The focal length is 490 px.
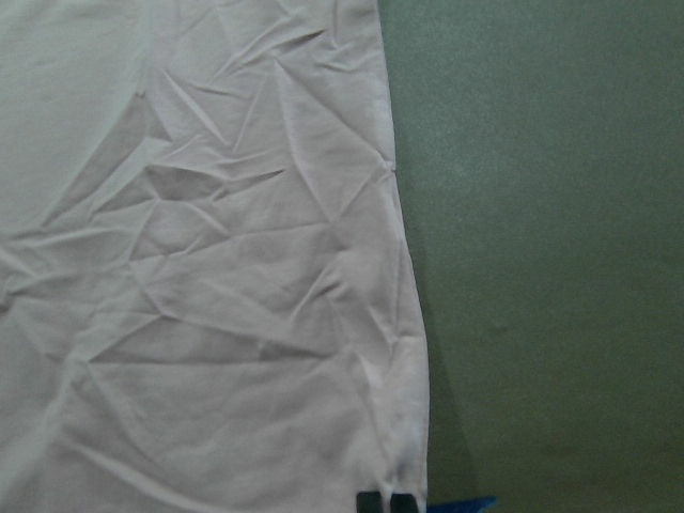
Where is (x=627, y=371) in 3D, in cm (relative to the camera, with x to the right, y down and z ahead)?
(9.7, 4.0, 16.8)

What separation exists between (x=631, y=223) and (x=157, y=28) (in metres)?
0.235

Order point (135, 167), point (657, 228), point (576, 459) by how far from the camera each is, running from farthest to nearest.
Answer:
point (135, 167) > point (657, 228) > point (576, 459)

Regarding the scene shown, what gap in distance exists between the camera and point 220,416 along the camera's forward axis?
0.180 metres

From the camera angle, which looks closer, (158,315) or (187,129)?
(158,315)

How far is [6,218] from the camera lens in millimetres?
222

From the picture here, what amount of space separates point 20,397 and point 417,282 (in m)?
0.161

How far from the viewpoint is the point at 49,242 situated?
0.705 feet

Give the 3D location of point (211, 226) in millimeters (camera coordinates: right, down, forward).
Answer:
(-55, -12, 207)

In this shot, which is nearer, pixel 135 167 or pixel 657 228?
pixel 657 228

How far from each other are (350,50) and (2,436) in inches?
8.49

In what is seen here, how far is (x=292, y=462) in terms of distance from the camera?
0.562 ft

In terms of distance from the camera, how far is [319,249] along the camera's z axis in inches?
7.75

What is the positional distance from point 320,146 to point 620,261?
12.6 centimetres

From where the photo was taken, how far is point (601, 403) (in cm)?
16.5

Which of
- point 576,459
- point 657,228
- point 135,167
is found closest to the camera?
point 576,459

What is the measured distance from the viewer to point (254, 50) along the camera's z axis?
23.5 centimetres

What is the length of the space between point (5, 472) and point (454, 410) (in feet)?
0.549

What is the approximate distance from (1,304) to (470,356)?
0.193m

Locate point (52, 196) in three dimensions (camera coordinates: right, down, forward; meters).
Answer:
(-0.131, -0.027, 0.223)

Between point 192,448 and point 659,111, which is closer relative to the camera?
point 192,448

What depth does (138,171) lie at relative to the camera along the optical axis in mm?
221

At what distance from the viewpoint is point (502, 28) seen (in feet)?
0.728
